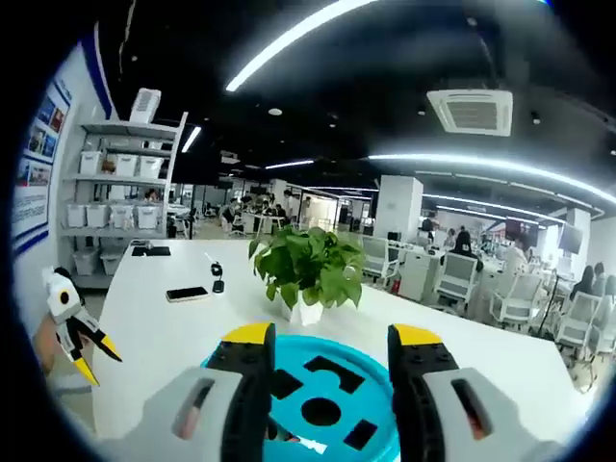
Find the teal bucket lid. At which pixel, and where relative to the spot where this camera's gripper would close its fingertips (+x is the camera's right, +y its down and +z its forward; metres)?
(328,395), offset (-0.007, 0.097, 0.020)

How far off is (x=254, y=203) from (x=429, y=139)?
5.375 m

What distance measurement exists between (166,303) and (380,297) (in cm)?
91.7

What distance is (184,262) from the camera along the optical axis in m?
0.906

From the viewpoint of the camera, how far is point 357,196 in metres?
5.878

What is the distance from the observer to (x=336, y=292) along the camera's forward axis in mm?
529

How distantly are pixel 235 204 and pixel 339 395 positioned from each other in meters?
6.762

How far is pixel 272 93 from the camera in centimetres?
233.9

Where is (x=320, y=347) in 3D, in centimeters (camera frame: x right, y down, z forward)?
(-0.5, 13.9, 22.1)

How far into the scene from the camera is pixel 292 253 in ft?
1.650

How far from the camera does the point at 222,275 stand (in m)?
0.869

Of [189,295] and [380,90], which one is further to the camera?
[380,90]

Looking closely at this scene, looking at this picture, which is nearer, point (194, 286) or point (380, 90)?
point (194, 286)

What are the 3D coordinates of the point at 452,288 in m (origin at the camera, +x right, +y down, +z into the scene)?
(1.653, 0.683, 2.153)

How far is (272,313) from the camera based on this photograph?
63.9cm

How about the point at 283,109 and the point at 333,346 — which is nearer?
the point at 333,346

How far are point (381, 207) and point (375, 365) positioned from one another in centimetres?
585.3

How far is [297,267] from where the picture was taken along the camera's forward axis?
524 millimetres
